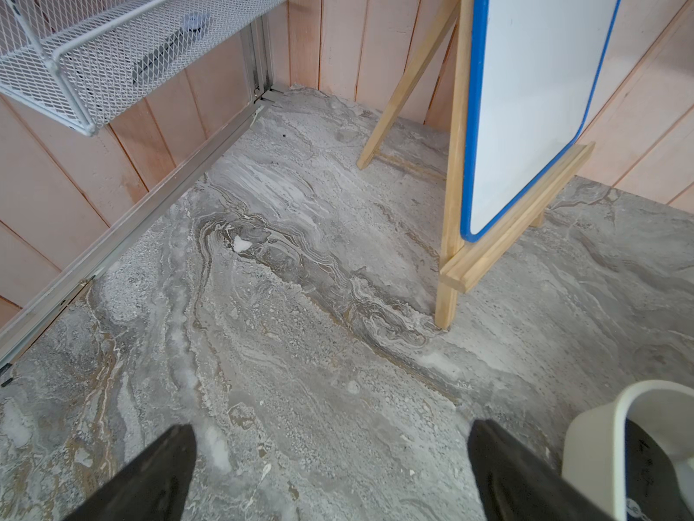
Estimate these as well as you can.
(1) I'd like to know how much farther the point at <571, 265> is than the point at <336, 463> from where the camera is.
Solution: About 0.118 metres further away.
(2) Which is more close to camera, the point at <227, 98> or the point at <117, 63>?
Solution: The point at <117, 63> sits closer.
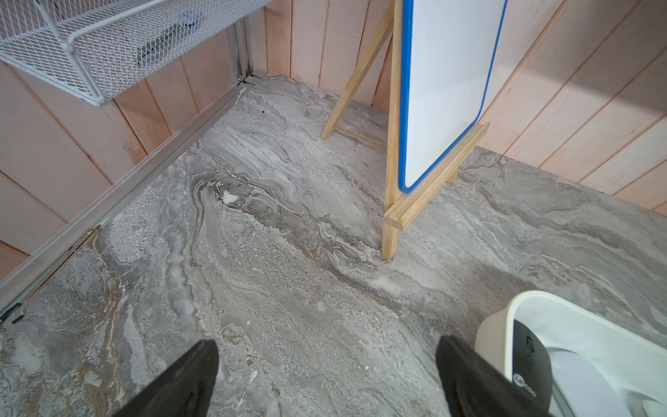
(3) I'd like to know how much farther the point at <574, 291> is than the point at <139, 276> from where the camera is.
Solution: About 0.057 metres further away.
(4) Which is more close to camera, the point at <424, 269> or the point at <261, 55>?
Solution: The point at <424, 269> sits closer.
